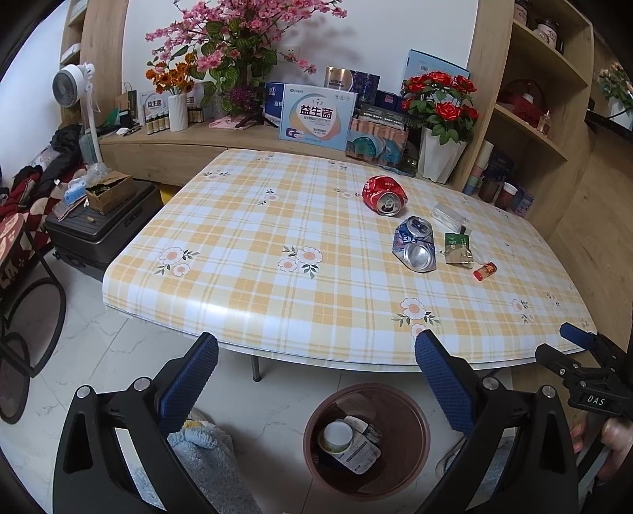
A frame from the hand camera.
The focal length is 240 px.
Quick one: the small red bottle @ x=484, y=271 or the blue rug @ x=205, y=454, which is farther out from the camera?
The small red bottle, it's more distant.

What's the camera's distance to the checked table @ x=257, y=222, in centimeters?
41.2 centimeters from the camera.

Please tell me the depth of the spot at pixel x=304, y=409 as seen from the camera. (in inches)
Maybe 24.6 inches.

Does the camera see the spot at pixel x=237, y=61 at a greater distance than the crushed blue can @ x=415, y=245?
yes

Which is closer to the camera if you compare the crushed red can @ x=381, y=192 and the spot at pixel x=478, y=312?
I'd say the spot at pixel x=478, y=312.

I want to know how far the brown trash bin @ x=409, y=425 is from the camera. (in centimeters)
Around 43.1 centimeters.

